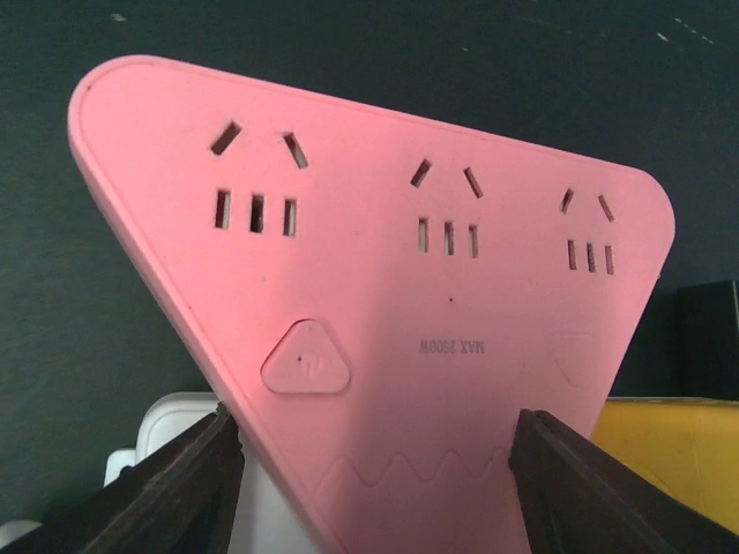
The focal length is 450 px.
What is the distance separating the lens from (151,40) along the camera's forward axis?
0.144 meters

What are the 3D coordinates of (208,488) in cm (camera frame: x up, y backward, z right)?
(-3.8, -8.0, -2.8)

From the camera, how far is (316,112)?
0.315ft

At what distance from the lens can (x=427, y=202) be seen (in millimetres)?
102

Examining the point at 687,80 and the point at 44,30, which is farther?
the point at 687,80

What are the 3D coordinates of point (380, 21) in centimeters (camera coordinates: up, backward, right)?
(10.2, -17.7, 0.6)

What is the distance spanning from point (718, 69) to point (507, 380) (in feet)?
0.881

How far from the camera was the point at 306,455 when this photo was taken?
82 millimetres

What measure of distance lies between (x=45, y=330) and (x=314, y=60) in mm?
123

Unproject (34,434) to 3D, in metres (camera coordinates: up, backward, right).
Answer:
(-0.041, -0.116, -0.086)

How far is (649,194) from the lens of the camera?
13.0cm

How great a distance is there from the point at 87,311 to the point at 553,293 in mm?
125

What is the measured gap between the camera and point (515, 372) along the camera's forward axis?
102 mm

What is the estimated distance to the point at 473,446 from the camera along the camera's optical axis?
0.095 metres

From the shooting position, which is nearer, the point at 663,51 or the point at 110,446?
the point at 110,446

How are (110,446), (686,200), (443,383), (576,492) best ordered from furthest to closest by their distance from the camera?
(686,200) > (110,446) > (443,383) > (576,492)

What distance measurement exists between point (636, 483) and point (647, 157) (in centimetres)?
20.4

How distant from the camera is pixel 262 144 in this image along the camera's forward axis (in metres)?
0.090

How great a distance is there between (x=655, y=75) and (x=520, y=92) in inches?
3.71

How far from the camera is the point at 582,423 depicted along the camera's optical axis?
0.107m

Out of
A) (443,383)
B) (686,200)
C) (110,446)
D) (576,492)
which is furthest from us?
(686,200)

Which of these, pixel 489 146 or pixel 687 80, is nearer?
pixel 489 146

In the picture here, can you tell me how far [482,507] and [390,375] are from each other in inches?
1.35
